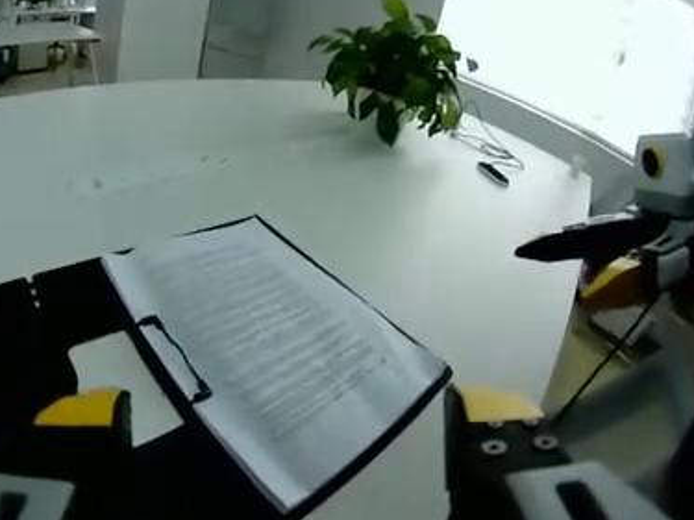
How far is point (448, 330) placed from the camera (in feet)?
1.428

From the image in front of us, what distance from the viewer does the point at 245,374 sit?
30.0cm

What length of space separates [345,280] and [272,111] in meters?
0.675

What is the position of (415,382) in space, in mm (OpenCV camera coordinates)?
(64, 110, 338)

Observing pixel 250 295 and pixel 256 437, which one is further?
pixel 250 295

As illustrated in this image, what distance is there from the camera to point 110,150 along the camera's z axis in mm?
547

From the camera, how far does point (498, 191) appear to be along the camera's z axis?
91.8 centimetres

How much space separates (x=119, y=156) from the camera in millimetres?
542

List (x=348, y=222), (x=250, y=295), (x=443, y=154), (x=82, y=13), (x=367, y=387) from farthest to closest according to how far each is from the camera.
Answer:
(x=82, y=13)
(x=443, y=154)
(x=348, y=222)
(x=250, y=295)
(x=367, y=387)

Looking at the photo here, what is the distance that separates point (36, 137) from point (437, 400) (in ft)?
2.462

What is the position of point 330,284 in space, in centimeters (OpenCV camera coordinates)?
(-1.8, 2.6, 42.8)

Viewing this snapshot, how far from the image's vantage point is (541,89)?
6.683 ft

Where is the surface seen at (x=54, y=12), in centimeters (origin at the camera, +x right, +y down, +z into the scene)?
(-337.4, -288.3, 291.7)

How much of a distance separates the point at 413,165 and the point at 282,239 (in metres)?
0.498

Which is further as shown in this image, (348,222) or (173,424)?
(348,222)

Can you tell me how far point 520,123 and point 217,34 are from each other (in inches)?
110.55

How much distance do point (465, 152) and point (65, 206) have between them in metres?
1.075

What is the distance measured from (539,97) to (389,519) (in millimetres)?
2461

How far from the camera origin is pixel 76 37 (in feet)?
5.057

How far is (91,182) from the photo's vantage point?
461mm

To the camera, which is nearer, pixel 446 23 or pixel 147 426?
pixel 147 426

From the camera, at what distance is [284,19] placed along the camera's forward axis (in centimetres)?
273.5

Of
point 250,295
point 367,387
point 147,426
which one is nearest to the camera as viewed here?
point 147,426
